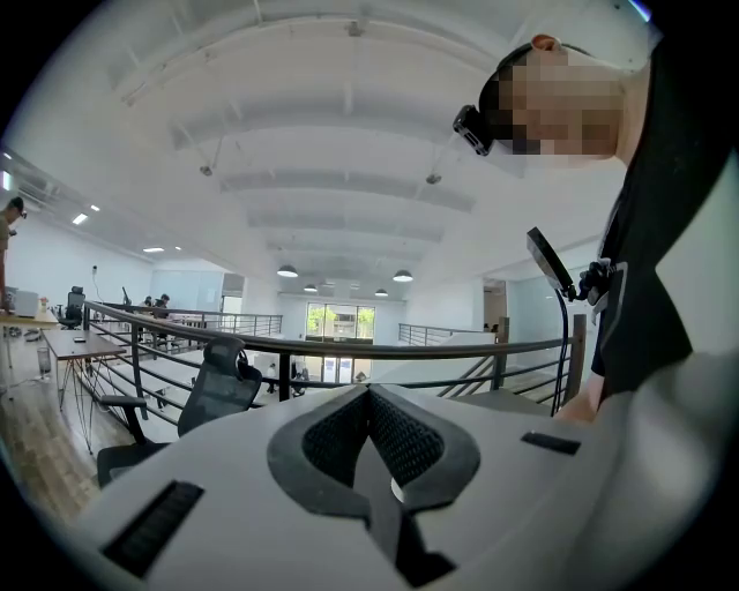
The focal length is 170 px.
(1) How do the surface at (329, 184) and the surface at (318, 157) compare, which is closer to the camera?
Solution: the surface at (318, 157)
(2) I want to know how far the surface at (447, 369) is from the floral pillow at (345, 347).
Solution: The camera can't see the floral pillow from here.
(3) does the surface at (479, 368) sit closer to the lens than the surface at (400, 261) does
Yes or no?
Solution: yes
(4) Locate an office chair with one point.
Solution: (218, 386)
